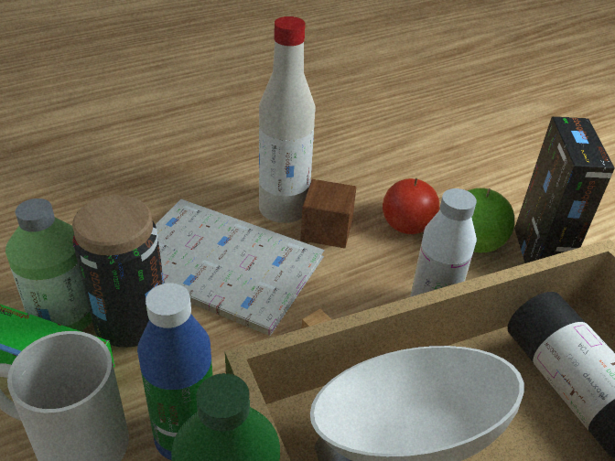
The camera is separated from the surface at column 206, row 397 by 0.38 m.
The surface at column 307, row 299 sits 0.69 m from the camera.
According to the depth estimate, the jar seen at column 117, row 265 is 0.56 m from the camera.
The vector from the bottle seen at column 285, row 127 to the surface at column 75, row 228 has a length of 0.24 m.
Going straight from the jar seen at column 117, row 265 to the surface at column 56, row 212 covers 0.26 m.
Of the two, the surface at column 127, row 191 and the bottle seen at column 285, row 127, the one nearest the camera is the bottle seen at column 285, row 127.
